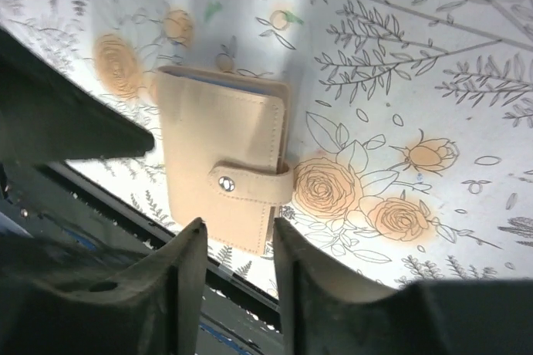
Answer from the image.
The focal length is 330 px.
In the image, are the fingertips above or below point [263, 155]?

below

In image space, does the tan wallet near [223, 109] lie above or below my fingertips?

above

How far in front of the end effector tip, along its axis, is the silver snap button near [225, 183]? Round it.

4 cm

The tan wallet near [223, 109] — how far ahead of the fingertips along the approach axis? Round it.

6 cm

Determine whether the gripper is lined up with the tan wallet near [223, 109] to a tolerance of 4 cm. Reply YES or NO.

YES

